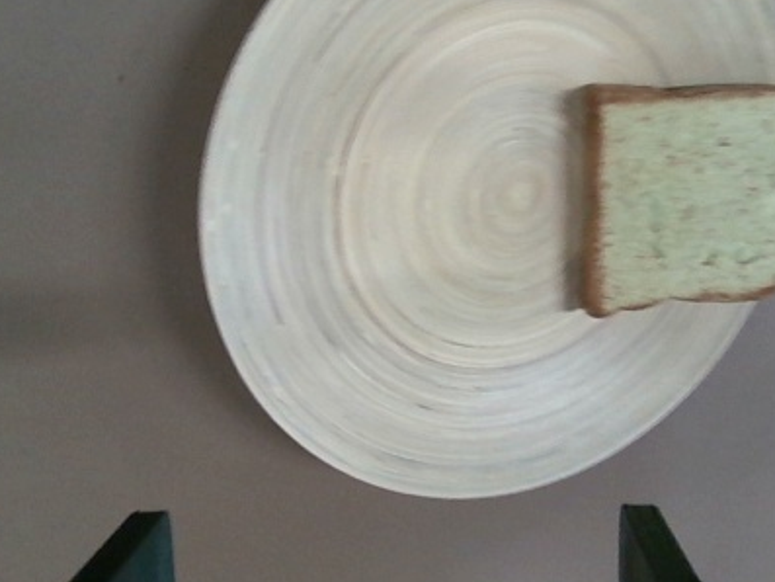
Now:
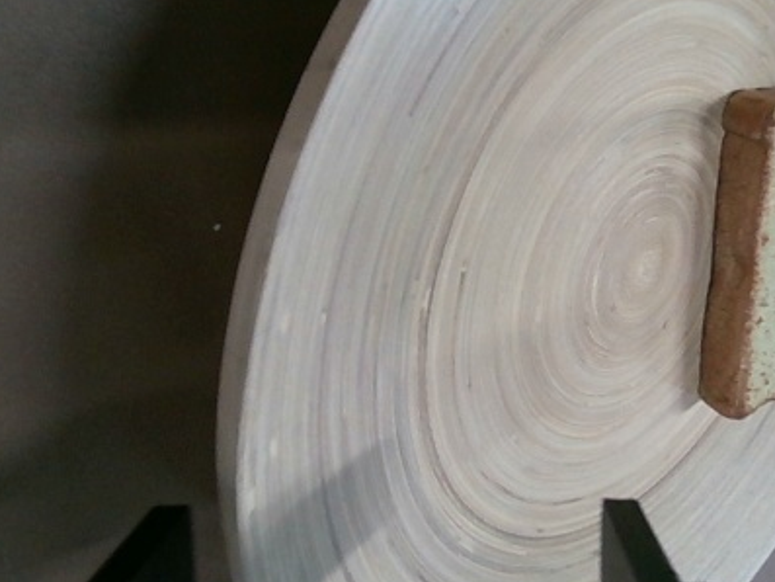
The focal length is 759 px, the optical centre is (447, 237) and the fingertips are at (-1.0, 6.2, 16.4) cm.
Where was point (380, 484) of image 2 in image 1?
[303, 269]
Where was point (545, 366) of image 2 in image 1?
[436, 241]
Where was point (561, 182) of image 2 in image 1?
[441, 123]
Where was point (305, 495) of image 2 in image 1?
[248, 245]
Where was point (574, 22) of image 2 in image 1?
[436, 26]
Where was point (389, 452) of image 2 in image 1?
[311, 253]
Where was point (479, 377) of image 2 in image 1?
[382, 233]
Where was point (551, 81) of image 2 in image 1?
[424, 58]
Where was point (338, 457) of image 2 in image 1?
[272, 239]
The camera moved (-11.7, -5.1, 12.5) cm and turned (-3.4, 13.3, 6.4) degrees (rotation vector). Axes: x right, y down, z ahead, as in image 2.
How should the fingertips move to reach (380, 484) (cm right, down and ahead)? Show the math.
Match in image 1: (303, 269)
Lens distortion: small
Corrected for the turn = (303, 269) rotated by (3.4, -13.3, -6.4) degrees = (111, 252)
Disparity in x = 111 − 380 = -269 px
Pixels from centre = 111 − 447 = -336 px
Depth = (focal length × move right − pixels from centre × move ahead) / disparity = (759 × (-11.7) − (-336) × 12.5) / (-269) = (-8880.3 − (-4200)) / (-269) = -4680.3 / (-269) = 17.4 cm
Right of the camera = (x − centre x) × depth / focal length = (380 − 447) × 17.4 / 759 = -1.5 cm
Down from the camera = (y − centre y) × depth / focal length = (484 − 237) × 17.4 / 759 = 5.7 cm
From the fingertips = (right, down, depth) − fingertips = (-1.5, 5.7, 17.4) − (-1.0, 6.2, 16.4) = (-0.5, -0.5, 1.0) cm
Between the fingers? maybe
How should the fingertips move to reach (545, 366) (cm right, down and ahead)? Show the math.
Match in image 1: (436, 241)
Lens distortion: small
Corrected for the turn = (436, 241) rotated by (3.4, -13.3, -6.4) degrees = (254, 207)
Disparity in x = 254 − 545 = -291 px
Pixels from centre = 254 − 447 = -193 px
Depth = (focal length × move right − pixels from centre × move ahead) / disparity = (759 × (-11.7) − (-193) × 12.5) / (-291) = (-8880.3 − (-2412.5)) / (-291) = -6467.8 / (-291) = 22.2 cm
Right of the camera = (x − centre x) × depth / focal length = (545 − 447) × 22.2 / 759 = 2.9 cm
Down from the camera = (y − centre y) × depth / focal length = (366 − 237) × 22.2 / 759 = 3.8 cm
From the fingertips = (right, down, depth) − fingertips = (2.9, 3.8, 22.2) − (-1.0, 6.2, 16.4) = (3.9, -2.4, 5.8) cm
Between the fingers? no
